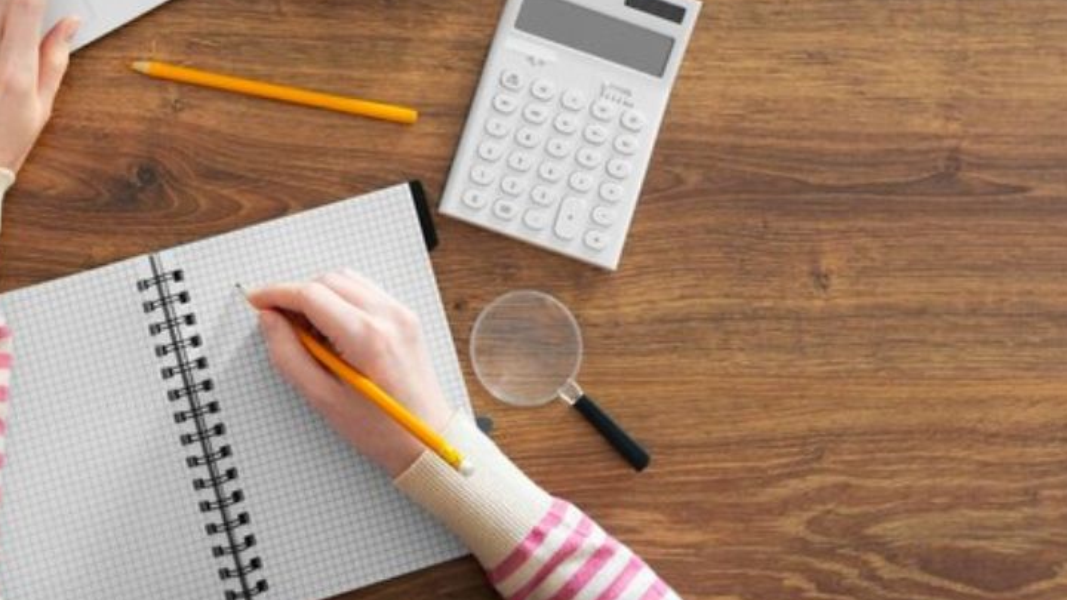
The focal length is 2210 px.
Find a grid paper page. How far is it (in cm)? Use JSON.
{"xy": [286, 433], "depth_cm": 125.6}
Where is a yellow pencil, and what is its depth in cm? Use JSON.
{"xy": [273, 91], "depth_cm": 128.5}
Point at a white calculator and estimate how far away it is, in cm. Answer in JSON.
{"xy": [571, 107], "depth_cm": 129.0}
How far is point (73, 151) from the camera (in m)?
1.28
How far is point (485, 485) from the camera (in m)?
1.23
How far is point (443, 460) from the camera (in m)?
1.22
